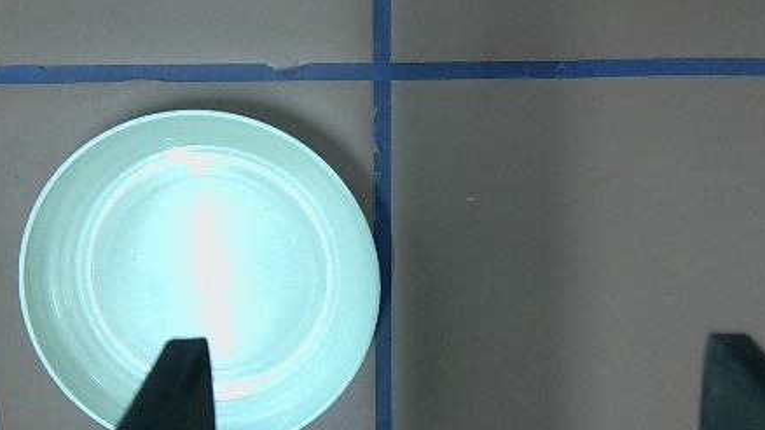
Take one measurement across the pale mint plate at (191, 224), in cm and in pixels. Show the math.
Physical size ~ 19.8 cm
Opposite edges: (23, 237), (376, 317)
Size in the image = sqrt((376 - 23)**2 + (317 - 237)**2) = 362 px
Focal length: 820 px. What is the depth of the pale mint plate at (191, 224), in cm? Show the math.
Distance = focal length * physical size / size in the image = 820 * 19.8 / 362 = 44.9 cm
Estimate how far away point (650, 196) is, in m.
0.468
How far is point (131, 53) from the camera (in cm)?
45.0
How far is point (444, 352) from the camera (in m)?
0.483
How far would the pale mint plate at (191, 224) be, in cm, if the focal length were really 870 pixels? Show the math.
Distance = focal length * physical size / size in the image = 870 * 19.8 / 362 = 47.6 cm
